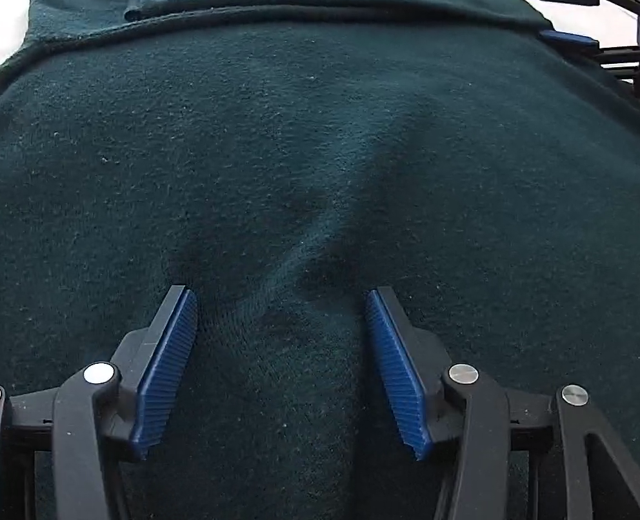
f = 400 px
the spot at (514, 308) distance to camera (m) = 0.13
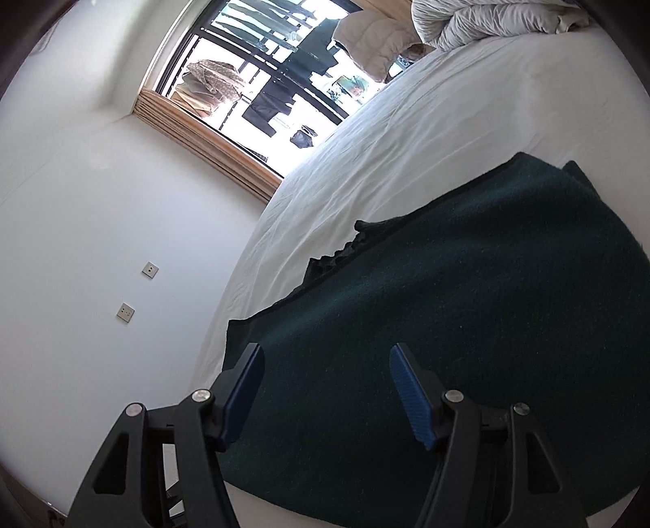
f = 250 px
the spot at (503, 158) distance to camera (m) = 0.19
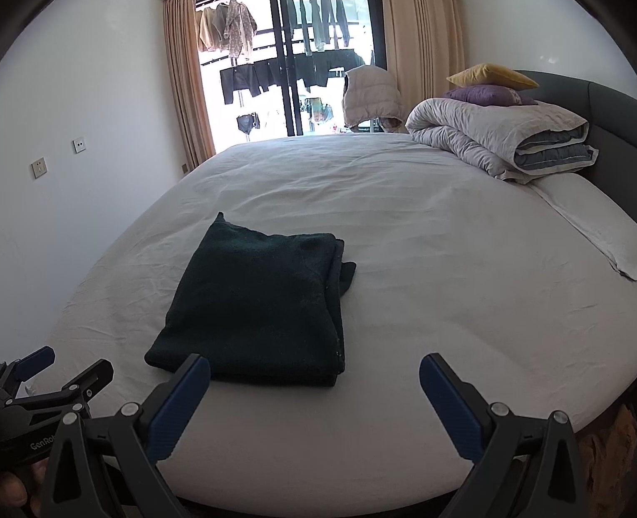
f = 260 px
the spot at (527, 310) distance to camera (m) = 0.30
